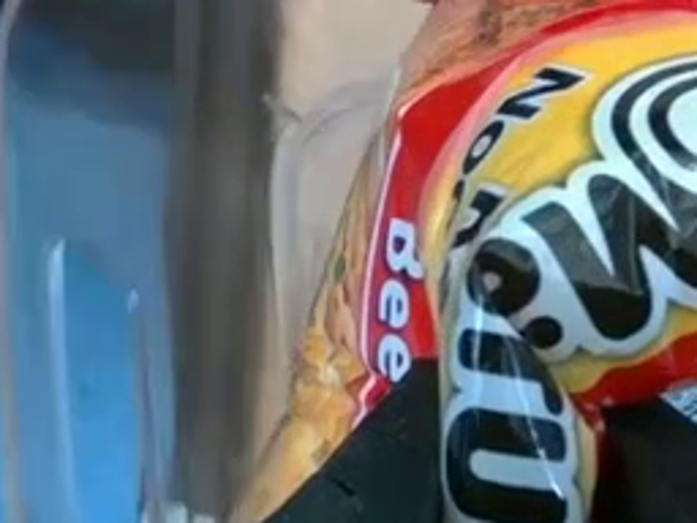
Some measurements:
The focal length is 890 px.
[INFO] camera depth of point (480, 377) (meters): 0.08
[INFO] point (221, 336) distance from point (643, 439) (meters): 0.16
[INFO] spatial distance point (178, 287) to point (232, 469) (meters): 0.05
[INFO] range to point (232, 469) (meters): 0.22
